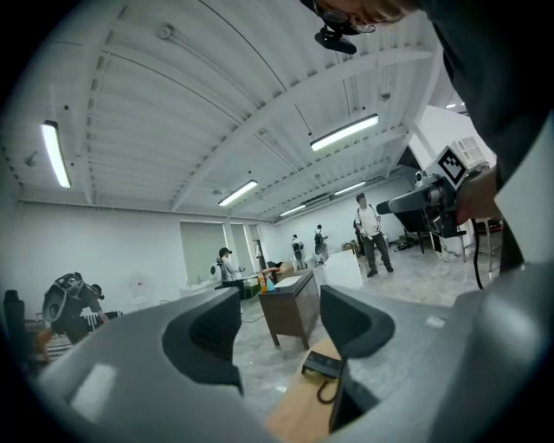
From the lens, the surface at x=261, y=156 is about 2.22 m away.
The camera is separated from the surface at x=250, y=292 by 3.26 m.
The 3D distance between the surface at x=203, y=132 and the surface at x=250, y=292 comes to 3.63 m.
From the viewpoint of this photo, the surface at x=377, y=240 is 2.24 m away.
Weighing the surface at x=203, y=132 against the surface at x=191, y=123 for camera distance, the nearer is the surface at x=191, y=123.
